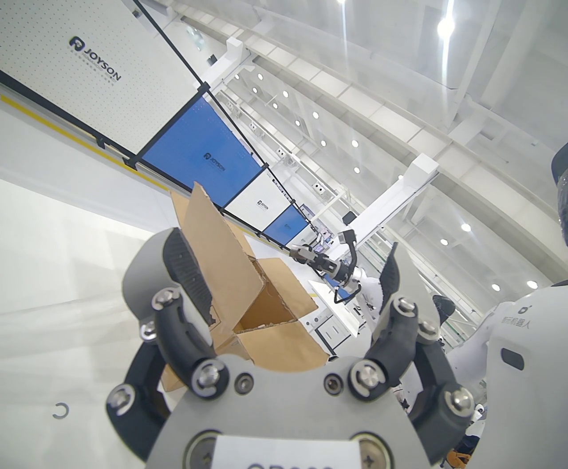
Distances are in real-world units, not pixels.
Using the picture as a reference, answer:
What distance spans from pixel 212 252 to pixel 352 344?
3.281 m

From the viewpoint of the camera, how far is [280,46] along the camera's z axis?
245.25 inches

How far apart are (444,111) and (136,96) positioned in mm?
5736

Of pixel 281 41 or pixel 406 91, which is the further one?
pixel 281 41

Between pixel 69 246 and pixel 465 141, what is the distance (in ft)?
19.981

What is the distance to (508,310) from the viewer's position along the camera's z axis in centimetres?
36.1

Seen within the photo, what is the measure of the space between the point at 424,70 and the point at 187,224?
599.3 cm

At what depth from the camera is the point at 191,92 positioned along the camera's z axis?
2.114 meters

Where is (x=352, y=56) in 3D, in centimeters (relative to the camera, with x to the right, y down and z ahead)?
(156.5, -447.8, 510.5)

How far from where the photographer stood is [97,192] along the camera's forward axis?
151.0 centimetres

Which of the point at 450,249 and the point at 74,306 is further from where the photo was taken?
the point at 450,249

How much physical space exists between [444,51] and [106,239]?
19.078ft

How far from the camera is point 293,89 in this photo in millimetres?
6650

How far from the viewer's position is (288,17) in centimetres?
540.7

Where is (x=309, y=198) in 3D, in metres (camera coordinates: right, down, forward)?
(0.683, -1.223, 7.086)

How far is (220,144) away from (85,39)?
1.535m

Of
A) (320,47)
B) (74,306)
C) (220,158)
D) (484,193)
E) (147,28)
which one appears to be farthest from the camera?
(320,47)

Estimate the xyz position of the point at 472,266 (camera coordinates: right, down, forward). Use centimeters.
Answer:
(519.3, 90.3, 577.4)

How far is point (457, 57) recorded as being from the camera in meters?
3.627

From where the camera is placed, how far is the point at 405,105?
512.2 centimetres

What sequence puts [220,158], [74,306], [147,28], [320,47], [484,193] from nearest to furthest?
[74,306] → [147,28] → [220,158] → [484,193] → [320,47]

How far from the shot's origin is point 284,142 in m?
7.143

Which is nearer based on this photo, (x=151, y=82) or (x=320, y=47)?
(x=151, y=82)
